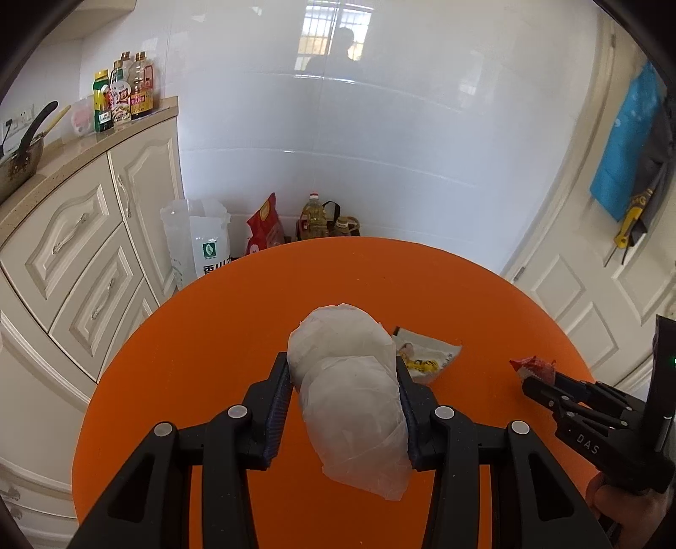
> Which lies at a shorter distance from the camera: the surface at (398, 489) or the surface at (451, 68)? Reply in plain English.
I'd say the surface at (398, 489).
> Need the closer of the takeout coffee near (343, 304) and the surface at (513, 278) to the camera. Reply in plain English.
I can't tell, because I don't see any takeout coffee.
> Identify the one closer to the camera: the surface at (526, 178) or the surface at (126, 199). Reply in plain English.
The surface at (126, 199) is closest.
